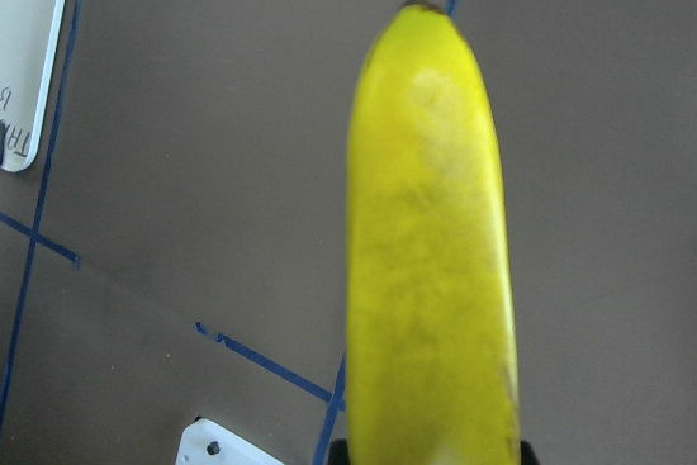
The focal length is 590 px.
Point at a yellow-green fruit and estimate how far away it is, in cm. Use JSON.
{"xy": [432, 398], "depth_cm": 11.1}
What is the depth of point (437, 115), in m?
0.12
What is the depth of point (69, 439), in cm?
64.4
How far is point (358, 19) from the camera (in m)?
0.48
